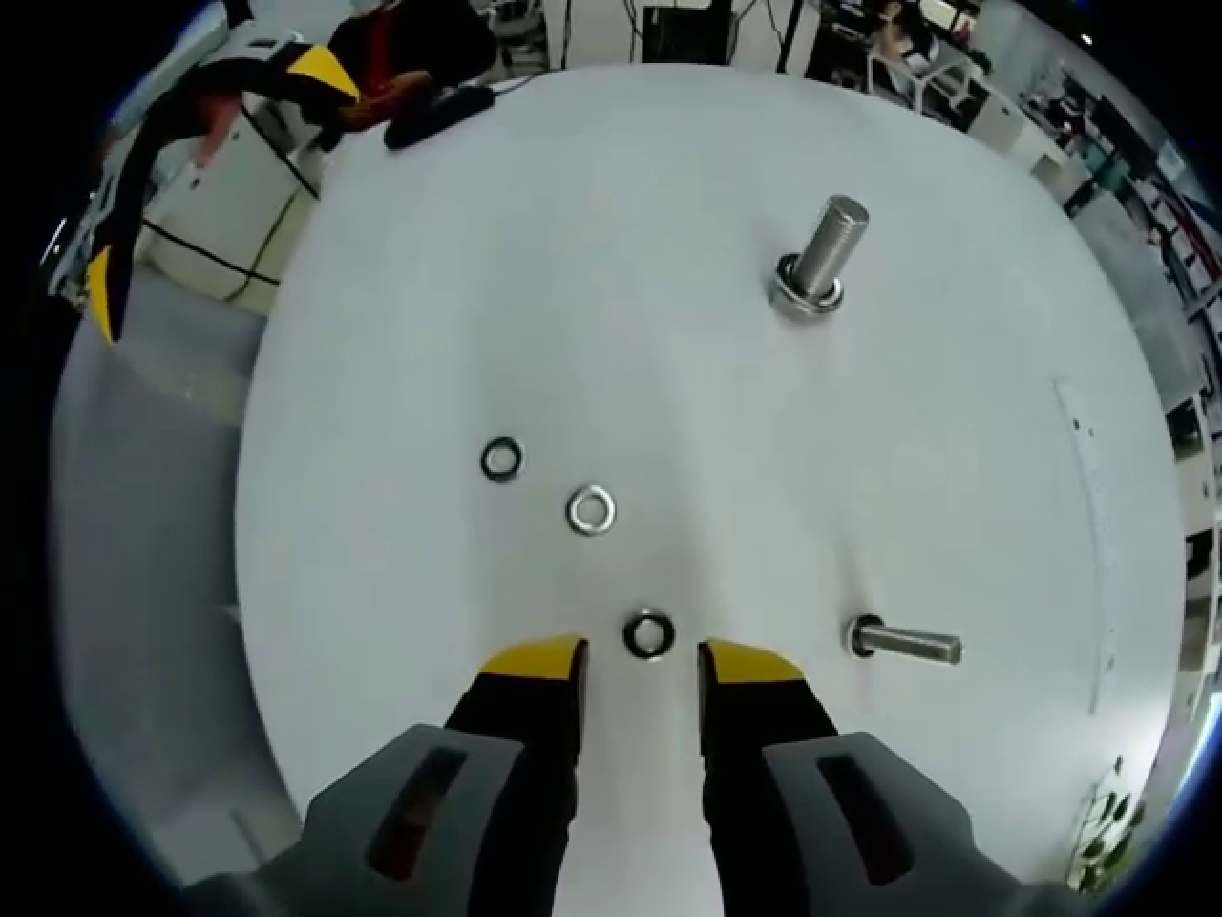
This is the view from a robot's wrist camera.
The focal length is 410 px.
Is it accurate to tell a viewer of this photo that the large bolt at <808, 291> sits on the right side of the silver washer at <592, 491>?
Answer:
yes
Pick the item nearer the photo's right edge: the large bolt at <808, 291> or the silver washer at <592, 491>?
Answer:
the large bolt
